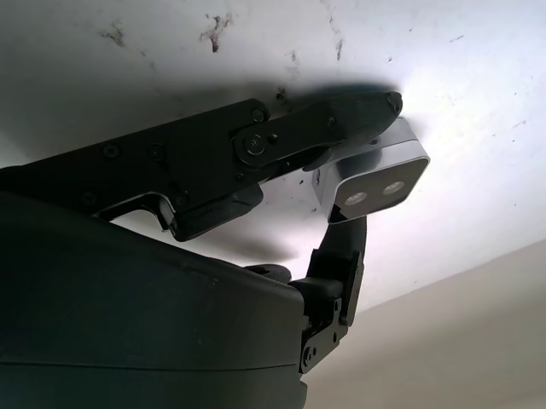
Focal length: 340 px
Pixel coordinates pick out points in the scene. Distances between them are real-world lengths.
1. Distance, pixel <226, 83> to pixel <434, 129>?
~107 millimetres
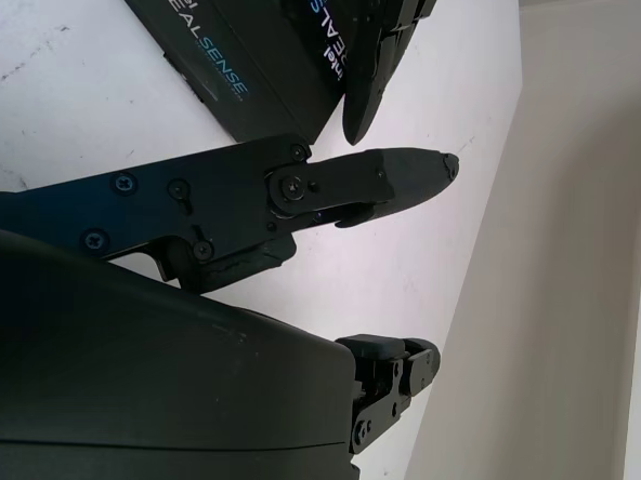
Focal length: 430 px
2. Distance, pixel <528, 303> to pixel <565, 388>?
~154 millimetres
